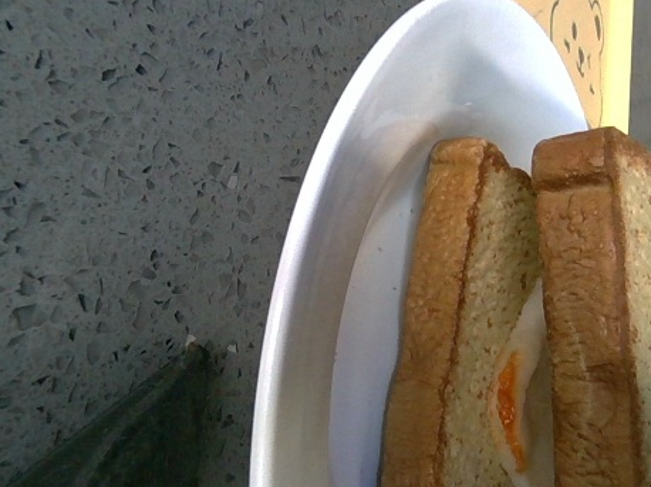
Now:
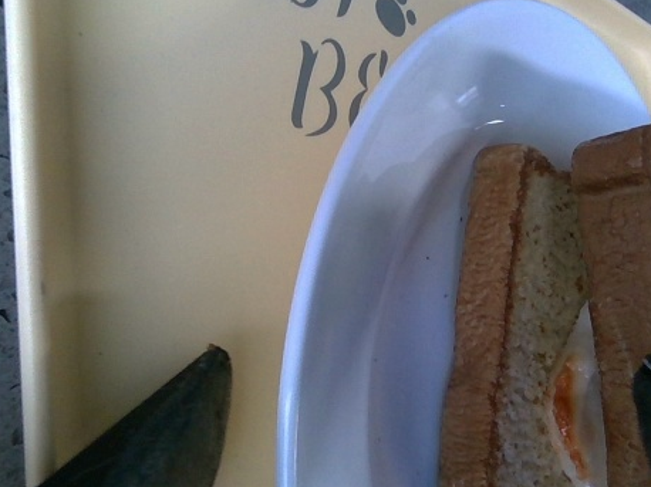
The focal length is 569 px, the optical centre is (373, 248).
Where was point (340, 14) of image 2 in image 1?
out of view
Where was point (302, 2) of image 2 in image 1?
out of view
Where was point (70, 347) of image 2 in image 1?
out of view
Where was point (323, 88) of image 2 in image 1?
out of view
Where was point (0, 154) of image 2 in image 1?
out of view
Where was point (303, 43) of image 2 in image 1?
out of view
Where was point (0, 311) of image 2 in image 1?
out of view
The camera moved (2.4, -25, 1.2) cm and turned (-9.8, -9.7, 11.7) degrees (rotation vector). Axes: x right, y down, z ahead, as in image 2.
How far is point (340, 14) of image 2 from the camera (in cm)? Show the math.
Same point in image 1: out of view, so can't triangulate
Depth ≈ 14.4 cm
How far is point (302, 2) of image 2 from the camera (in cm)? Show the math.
Same point in image 1: out of view, so can't triangulate
Depth ≈ 13.5 cm
